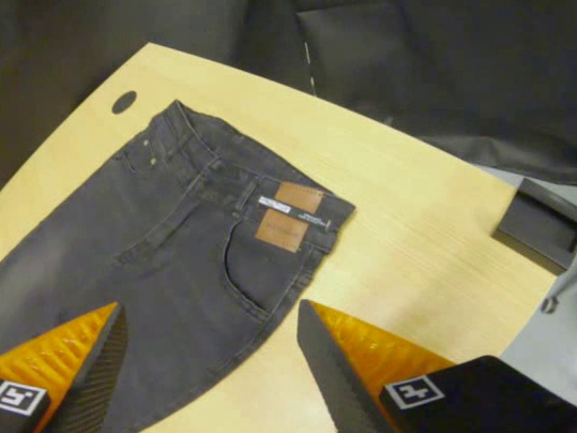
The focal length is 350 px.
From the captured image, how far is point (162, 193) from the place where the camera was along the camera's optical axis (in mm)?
363

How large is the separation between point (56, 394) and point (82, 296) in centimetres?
33.4

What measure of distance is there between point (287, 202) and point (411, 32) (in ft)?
2.287

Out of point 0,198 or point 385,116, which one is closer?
point 0,198

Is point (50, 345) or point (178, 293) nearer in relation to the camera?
point (50, 345)

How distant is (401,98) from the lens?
91.9 centimetres

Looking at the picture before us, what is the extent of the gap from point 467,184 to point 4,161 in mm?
753

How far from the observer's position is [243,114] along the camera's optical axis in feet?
1.277

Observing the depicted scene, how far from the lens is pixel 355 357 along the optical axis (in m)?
0.104

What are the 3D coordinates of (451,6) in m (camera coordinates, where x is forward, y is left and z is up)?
(0.570, -0.414, 0.501)

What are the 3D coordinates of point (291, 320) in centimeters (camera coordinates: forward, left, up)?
(27.1, -0.6, -9.8)

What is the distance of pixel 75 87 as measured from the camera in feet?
1.706

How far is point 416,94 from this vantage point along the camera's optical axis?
88.4 centimetres

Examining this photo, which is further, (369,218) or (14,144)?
(14,144)

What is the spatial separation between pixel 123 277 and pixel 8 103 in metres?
0.451

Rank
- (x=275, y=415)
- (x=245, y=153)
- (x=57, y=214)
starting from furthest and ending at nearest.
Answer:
(x=57, y=214) > (x=245, y=153) > (x=275, y=415)

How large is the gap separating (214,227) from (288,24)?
69.3 centimetres

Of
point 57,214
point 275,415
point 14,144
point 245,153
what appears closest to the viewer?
point 275,415

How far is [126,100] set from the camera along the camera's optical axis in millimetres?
499

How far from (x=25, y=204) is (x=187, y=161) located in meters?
0.365

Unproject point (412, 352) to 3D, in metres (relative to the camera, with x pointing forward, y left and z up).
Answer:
(0.106, -0.046, -0.054)

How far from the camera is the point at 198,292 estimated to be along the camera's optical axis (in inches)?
11.92

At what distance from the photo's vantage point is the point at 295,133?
352mm
